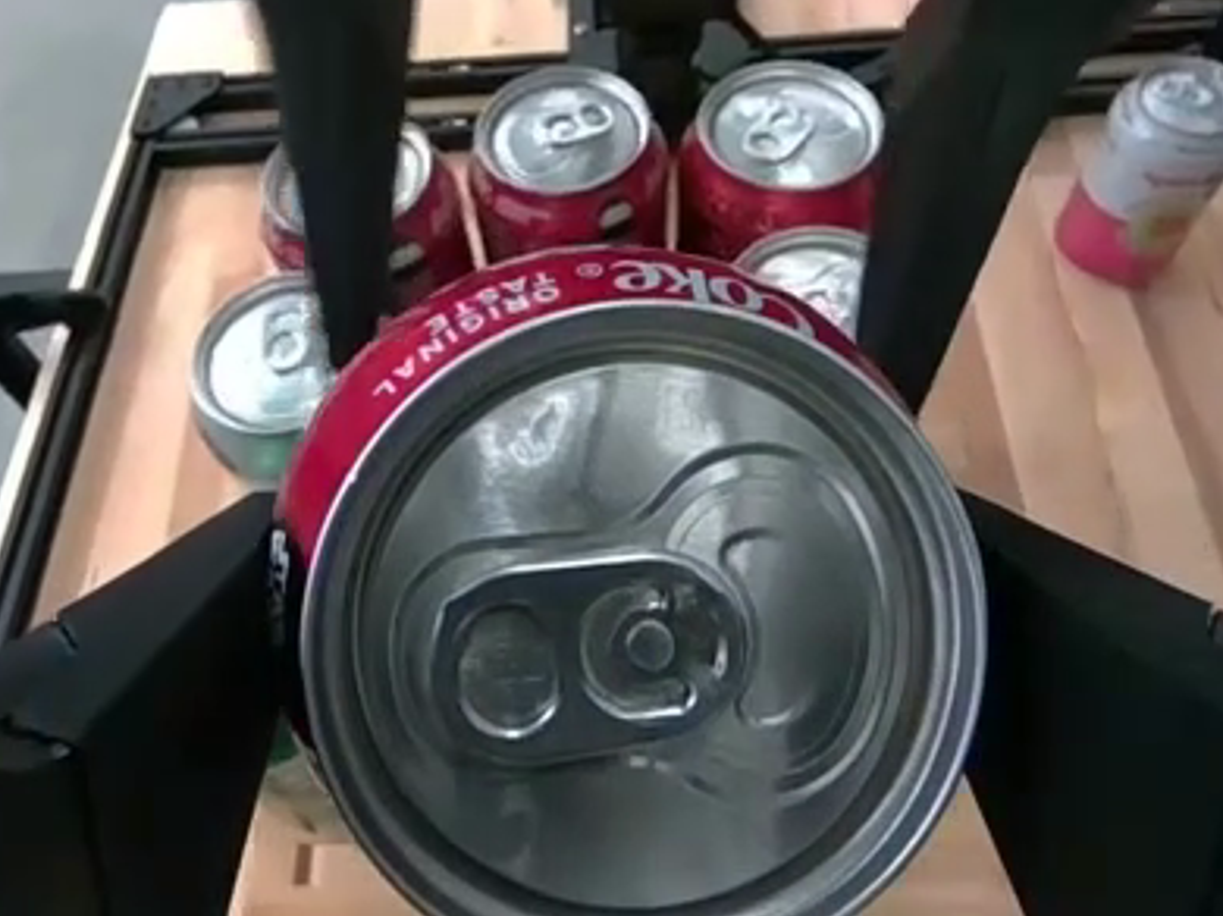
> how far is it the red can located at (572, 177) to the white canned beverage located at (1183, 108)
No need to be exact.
Measured point to point, the red can located at (572, 177) and the white canned beverage located at (1183, 108) are 0.39 m apart.
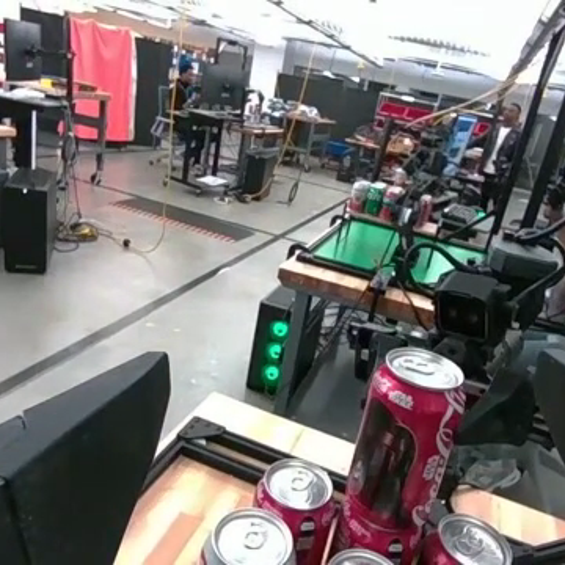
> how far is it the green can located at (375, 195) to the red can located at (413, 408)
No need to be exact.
Measured point to point, the green can located at (375, 195) and the red can located at (413, 408) are 1.92 m apart.
